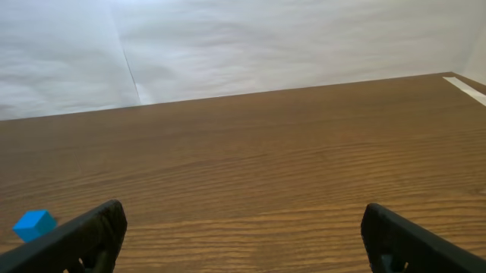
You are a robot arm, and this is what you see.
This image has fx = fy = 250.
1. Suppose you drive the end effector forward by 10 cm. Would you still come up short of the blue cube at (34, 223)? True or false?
true
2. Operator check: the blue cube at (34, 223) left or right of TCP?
Aligning the TCP with the blue cube at (34, 223) requires a shift to the left.
